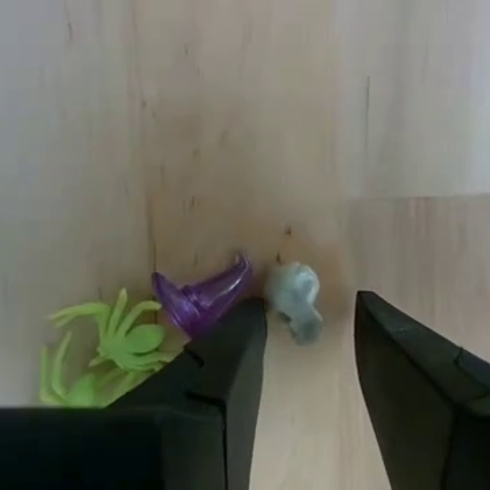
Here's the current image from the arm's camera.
Operator: how far is the purple decoration at pixel (195, 304) away from the gripper tips
Roughly is fine.
Robot: 31 millimeters.
